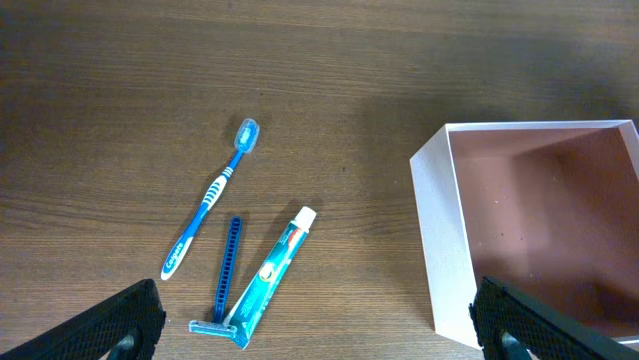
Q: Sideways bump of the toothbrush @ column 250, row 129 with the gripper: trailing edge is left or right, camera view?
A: right
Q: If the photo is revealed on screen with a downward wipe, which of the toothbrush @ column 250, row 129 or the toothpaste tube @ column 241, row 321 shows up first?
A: the toothbrush
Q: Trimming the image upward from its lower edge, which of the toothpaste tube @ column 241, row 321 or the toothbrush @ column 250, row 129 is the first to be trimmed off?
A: the toothpaste tube
